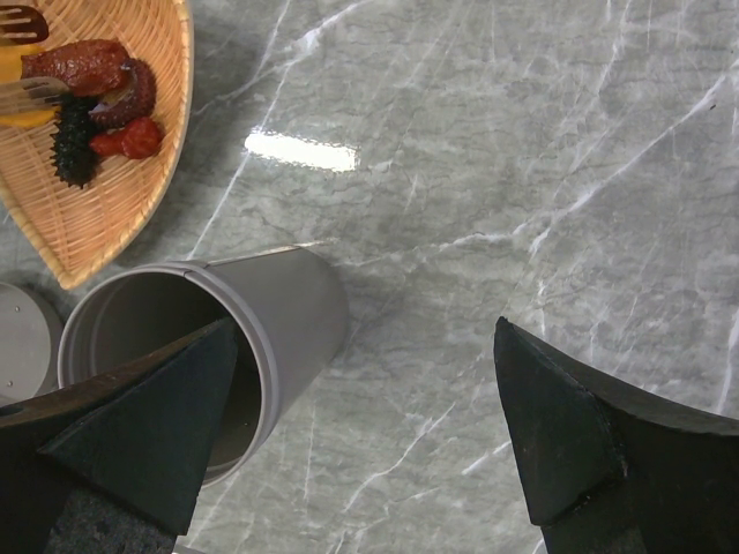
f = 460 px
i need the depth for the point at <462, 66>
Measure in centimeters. Close to 31.1 cm.
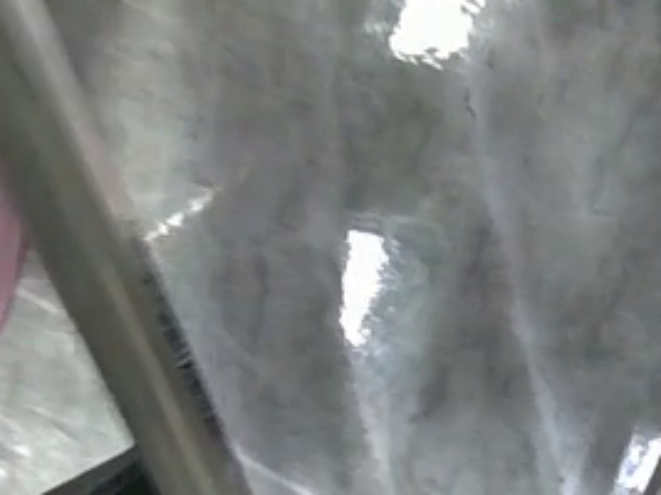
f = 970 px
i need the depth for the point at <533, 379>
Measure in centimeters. Close to 15.2 cm.
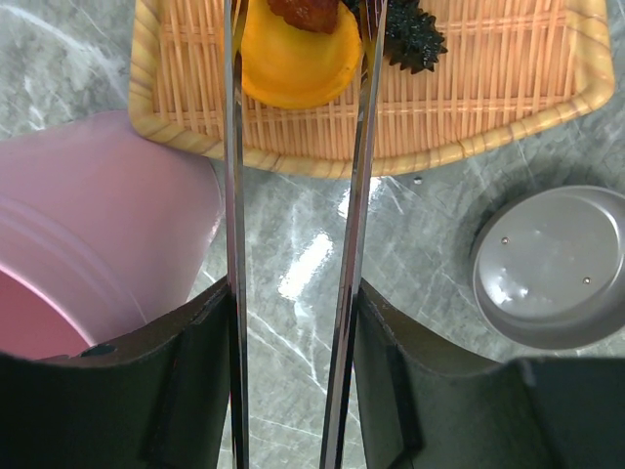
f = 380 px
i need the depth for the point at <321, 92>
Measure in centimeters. Close to 17.5 cm.
